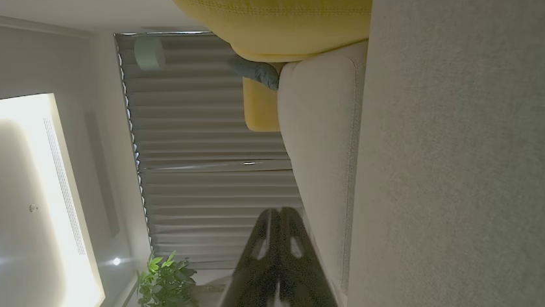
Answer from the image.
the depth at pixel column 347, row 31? Relative to the camera, pixel column 347, row 31 sits at a depth of 58.2 cm.
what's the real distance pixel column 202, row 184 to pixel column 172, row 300 The distance from pixel column 202, row 184 to pixel column 172, row 300 is 143.3 cm.
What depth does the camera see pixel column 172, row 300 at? Along the camera's viewing axis, pixel column 172, row 300 is 339.9 cm out.
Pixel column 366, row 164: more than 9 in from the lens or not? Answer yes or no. yes
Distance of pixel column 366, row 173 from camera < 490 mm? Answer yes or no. yes
